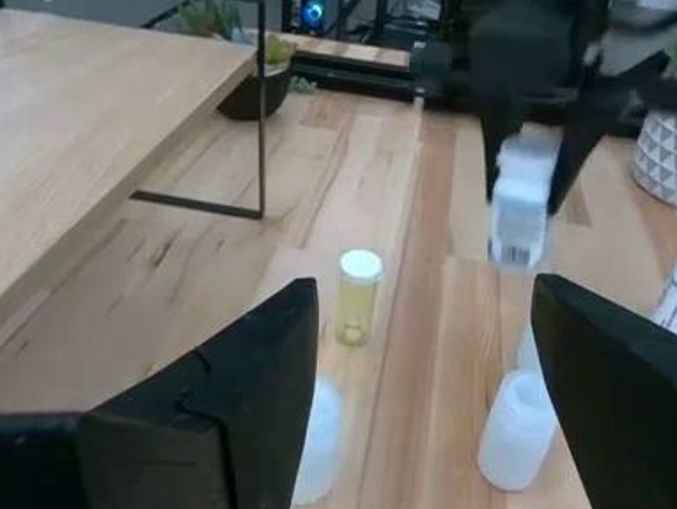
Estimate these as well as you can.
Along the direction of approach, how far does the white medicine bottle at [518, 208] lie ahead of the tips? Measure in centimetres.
It's 25.0 centimetres.

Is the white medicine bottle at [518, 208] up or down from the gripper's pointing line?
Go down.

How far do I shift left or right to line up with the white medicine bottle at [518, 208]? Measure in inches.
3.3 inches right, approximately.

